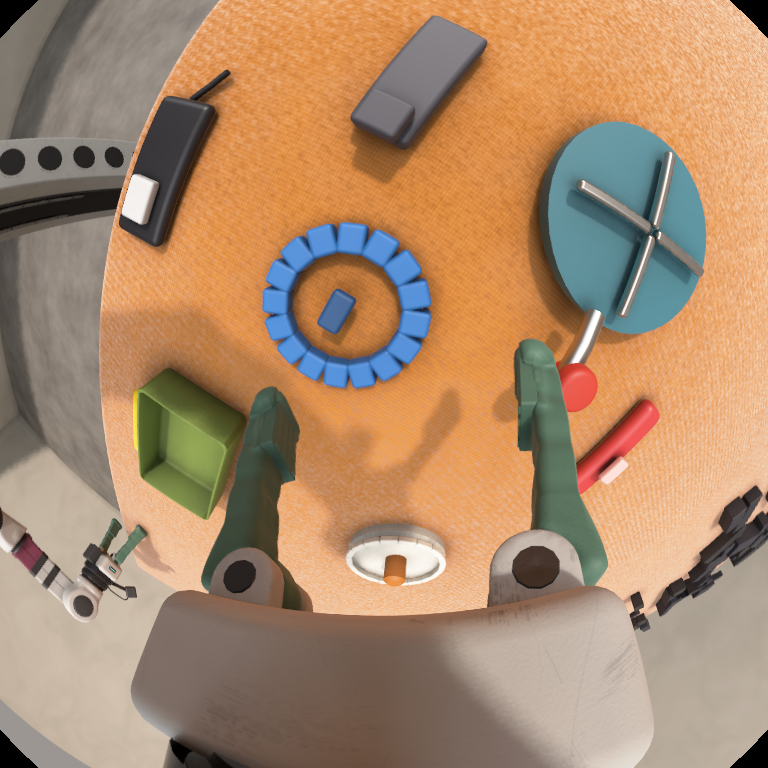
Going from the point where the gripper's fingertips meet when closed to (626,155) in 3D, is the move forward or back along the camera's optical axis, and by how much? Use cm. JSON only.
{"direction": "back", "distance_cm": 2.1}

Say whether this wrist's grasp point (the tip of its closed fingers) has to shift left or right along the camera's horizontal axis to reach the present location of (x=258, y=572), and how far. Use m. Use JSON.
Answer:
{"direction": "left", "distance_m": 0.035}

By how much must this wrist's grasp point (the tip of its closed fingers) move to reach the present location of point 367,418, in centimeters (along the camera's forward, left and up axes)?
(11.8, 2.0, -2.5)

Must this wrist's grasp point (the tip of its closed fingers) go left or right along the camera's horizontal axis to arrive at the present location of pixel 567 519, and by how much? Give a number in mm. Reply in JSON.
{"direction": "right", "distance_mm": 33}

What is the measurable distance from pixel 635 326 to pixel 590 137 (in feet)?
0.434

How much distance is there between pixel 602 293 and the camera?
16.3 cm

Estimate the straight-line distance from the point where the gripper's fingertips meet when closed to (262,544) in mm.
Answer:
84

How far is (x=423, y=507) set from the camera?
303mm

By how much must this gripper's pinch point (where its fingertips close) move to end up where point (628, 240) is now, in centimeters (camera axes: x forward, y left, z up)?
(0.7, -15.2, 9.6)

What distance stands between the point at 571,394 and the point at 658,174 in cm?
17.0

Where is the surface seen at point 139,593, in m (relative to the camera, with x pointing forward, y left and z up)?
(1.625, 2.073, -1.776)

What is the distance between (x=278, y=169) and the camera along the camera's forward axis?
0.165m

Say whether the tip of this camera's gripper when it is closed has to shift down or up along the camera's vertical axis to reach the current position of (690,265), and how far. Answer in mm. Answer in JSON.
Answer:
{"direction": "up", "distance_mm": 84}

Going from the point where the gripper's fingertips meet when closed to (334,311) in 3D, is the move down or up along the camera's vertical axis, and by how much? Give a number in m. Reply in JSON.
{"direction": "up", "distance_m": 0.048}

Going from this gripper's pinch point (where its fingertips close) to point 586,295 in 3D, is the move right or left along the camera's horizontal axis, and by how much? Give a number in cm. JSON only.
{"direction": "right", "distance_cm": 12.4}

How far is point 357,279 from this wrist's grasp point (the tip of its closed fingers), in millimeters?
100

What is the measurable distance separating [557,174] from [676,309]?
13.9 cm

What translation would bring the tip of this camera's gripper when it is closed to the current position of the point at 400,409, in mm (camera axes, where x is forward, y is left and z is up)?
(111, -7, -17)

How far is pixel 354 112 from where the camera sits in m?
0.122

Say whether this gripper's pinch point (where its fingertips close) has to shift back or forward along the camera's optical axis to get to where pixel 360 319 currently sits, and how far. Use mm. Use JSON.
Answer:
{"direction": "forward", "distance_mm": 78}
